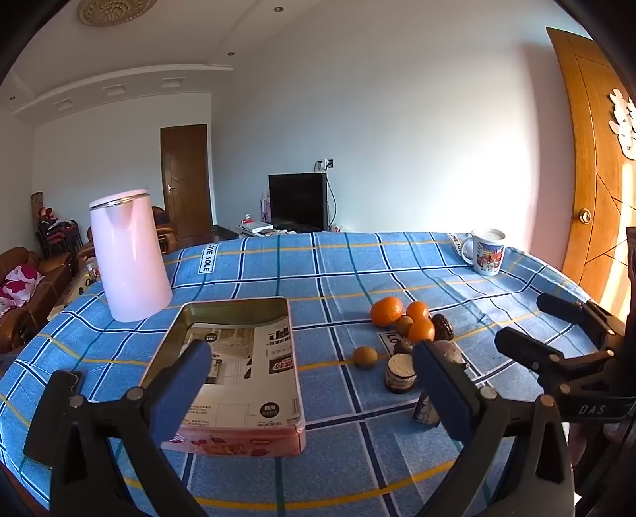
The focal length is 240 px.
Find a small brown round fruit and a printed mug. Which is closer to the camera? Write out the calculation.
Small brown round fruit: at (365, 356), depth: about 25.1 cm
Printed mug: at (482, 250), depth: about 46.1 cm
Depths: 25.1 < 46.1
Closer to the camera: small brown round fruit
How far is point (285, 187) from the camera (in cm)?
202.4
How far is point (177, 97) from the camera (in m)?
2.979
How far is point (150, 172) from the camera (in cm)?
322.0
